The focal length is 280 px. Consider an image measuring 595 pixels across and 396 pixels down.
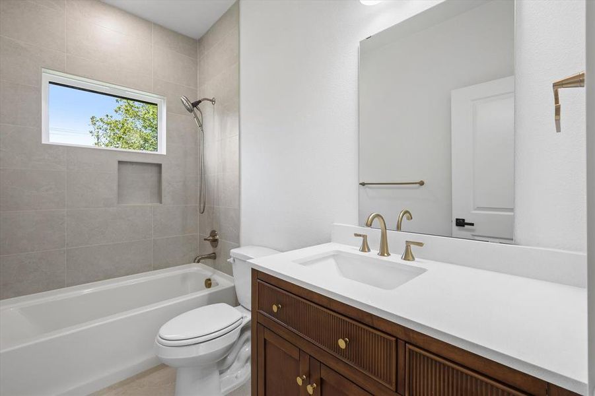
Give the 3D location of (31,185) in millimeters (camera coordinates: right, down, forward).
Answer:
(-1937, -89, 2016)

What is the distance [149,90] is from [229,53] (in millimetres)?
829

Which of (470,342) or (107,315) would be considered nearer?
(470,342)

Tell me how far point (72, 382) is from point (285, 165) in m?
1.78

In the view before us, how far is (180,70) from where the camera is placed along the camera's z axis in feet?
9.10

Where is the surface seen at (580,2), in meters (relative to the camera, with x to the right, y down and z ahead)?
(0.84, -0.58, 0.82)

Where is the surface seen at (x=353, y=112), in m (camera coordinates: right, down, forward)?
(0.29, -0.45, 1.45)

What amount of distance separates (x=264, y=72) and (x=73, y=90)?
64.6 inches

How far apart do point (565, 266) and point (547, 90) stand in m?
0.55

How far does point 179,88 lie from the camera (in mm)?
2760

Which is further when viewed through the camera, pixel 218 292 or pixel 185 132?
pixel 185 132

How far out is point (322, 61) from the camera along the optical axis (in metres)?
1.60

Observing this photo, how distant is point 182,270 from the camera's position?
8.70ft

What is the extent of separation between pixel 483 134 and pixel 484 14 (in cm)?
45

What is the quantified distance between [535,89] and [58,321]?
3032 millimetres

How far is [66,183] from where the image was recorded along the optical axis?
7.06 ft

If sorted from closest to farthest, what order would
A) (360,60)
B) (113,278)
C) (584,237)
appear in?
(584,237), (360,60), (113,278)

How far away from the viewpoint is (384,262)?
1123mm

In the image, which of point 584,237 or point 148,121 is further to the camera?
point 148,121

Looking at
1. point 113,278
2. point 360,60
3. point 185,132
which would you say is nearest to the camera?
point 360,60

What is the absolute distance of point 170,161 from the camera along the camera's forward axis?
268cm

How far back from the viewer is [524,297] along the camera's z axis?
73 cm

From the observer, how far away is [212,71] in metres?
2.66
